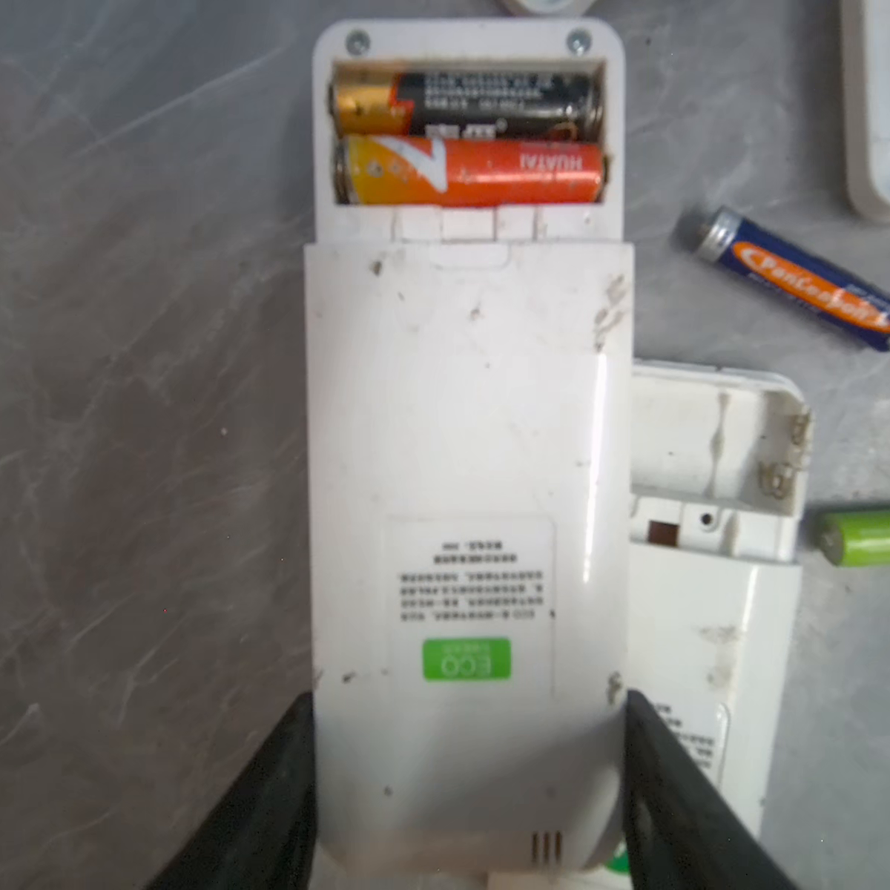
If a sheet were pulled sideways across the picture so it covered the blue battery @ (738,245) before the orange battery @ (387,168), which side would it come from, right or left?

right

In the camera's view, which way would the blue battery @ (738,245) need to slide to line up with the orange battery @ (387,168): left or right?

left

